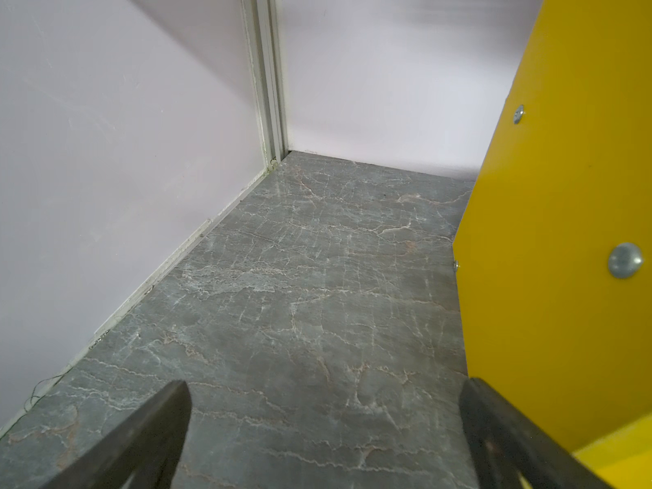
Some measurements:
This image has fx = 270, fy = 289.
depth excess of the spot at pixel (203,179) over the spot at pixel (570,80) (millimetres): 230
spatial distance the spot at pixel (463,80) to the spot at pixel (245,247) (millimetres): 342
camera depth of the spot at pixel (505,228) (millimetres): 175
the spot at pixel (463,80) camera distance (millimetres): 361
